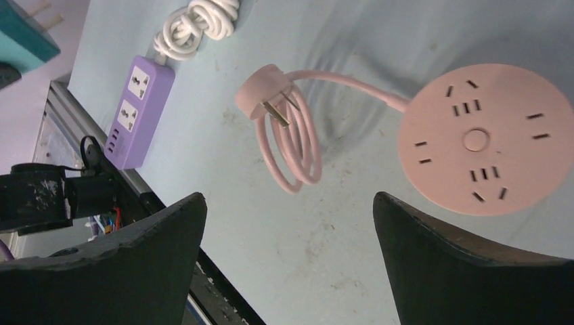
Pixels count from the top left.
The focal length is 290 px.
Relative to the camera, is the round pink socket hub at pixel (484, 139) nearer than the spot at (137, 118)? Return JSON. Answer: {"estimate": true}
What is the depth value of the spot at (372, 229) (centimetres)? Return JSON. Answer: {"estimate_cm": 25.8}
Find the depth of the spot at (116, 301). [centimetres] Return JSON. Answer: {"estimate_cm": 7.5}
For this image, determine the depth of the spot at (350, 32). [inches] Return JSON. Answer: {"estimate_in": 10.3}
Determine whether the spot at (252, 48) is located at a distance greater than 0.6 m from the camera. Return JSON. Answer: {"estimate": false}
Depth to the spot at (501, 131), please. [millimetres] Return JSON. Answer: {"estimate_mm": 183}
